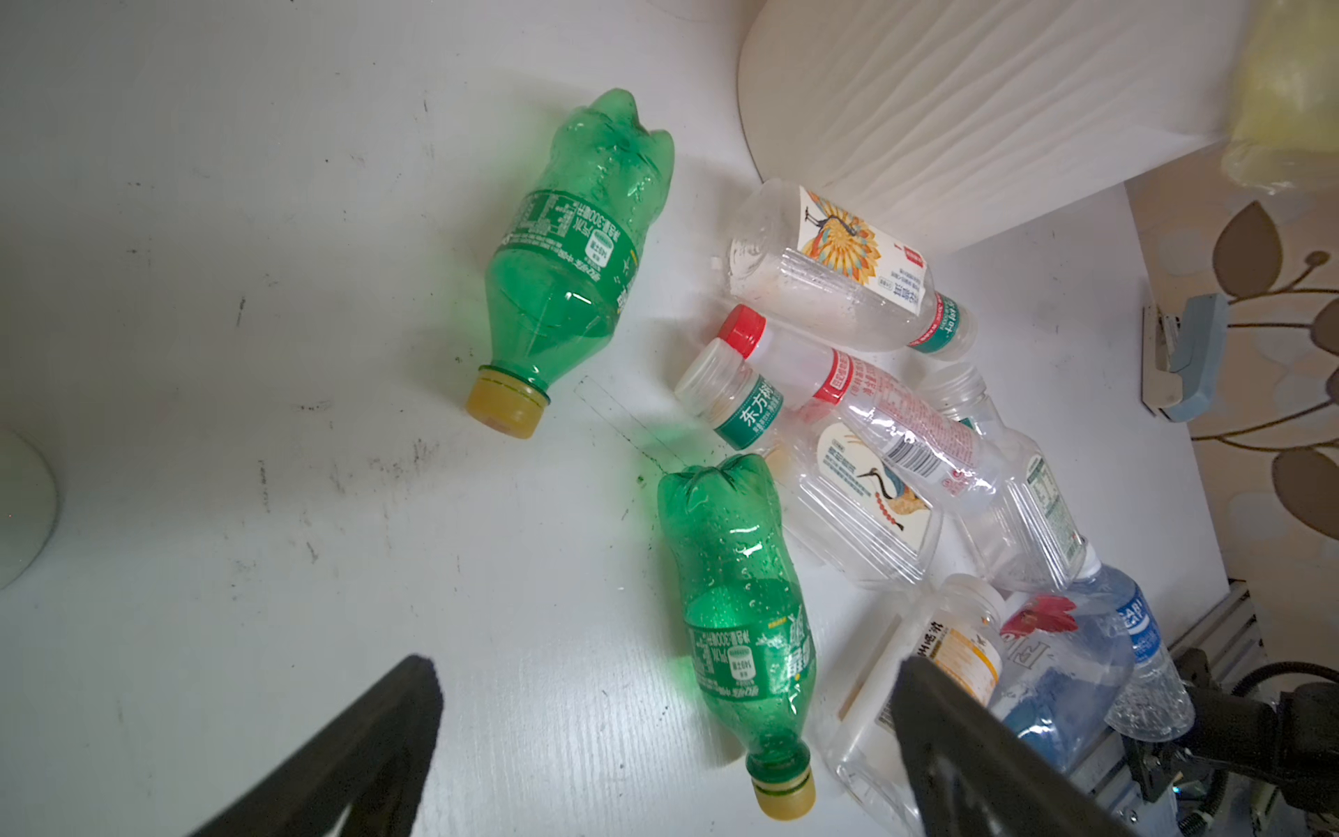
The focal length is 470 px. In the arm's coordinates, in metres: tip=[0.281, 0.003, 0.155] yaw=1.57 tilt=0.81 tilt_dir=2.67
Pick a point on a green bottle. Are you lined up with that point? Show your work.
Green bottle: pixel (569, 254)
Spot straight below the gripper: (529, 604)
Gap right in the picture ≈ -0.004 m
Gap up in the picture ≈ 0.135 m
Picture right, in the arm's axes = (cos(yaw), sin(yaw)) = (cos(1.57), sin(1.57)) = (0.001, 1.000)
Picture up, in the arm's axes = (-sin(yaw), cos(yaw)) = (-1.000, 0.001)
Move = gap right × picture right + gap up × picture up = -0.004 × (0.001, 1.000) + 0.135 × (-1.000, 0.001) = (-0.135, -0.004) m
Goal = tip + move = (0.281, 0.003) + (-0.135, -0.004) = (0.146, -0.001) m
Length of the move = √((-0.135)² + (-0.004)²) = 0.135 m
Lined up (within 0.02 m)? 0.135 ≥ 0.02, so no
